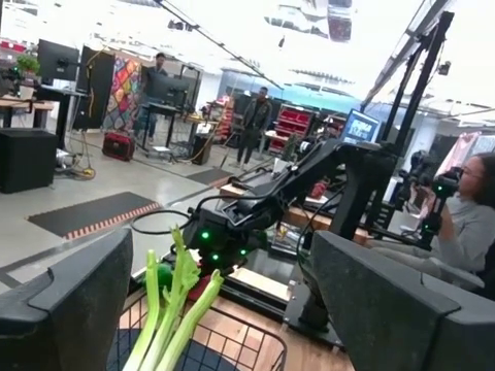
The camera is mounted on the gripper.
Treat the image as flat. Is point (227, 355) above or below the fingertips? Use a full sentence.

Point (227, 355) appears below the fingertips in the image.

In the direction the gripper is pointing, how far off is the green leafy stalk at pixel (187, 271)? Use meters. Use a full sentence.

The axial distance from the jaws to the green leafy stalk at pixel (187, 271) is 0.355 meters.

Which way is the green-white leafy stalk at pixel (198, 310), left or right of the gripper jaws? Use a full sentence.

To center on the green-white leafy stalk at pixel (198, 310), the arm must translate left.

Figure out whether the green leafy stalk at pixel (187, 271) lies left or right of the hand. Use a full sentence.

Measured against the claw, the green leafy stalk at pixel (187, 271) lies left.

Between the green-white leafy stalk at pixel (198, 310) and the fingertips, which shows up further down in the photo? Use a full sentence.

In the photo, the green-white leafy stalk at pixel (198, 310) appears further down.

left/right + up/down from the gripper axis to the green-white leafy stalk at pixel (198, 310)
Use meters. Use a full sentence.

The alignment correction needed for the green-white leafy stalk at pixel (198, 310) in the tool frame is 0.012 meters to the left and 0.286 meters down.

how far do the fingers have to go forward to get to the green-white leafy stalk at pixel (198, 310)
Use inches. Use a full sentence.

The green-white leafy stalk at pixel (198, 310) lies ahead of the gripper tips, along the gripper axis, by 12.1 inches.

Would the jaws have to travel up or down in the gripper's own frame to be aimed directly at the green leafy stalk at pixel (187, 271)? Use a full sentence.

To aim directly at the green leafy stalk at pixel (187, 271), the end effector must shift, in its own frame, down.

